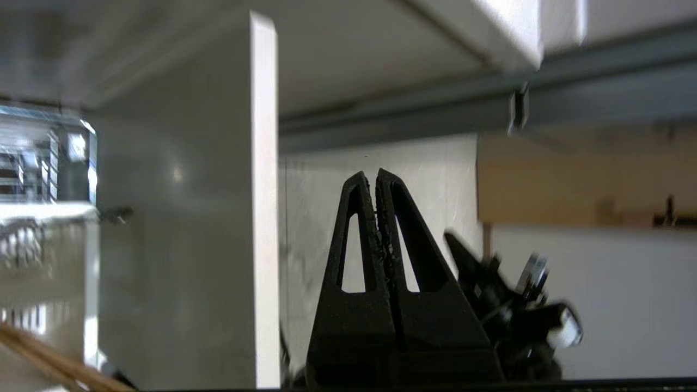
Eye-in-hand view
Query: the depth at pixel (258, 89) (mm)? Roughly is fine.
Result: 226
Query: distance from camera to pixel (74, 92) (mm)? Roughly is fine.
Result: 524
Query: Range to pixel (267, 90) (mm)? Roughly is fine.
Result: 230
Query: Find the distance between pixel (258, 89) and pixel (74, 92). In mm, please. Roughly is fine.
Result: 468
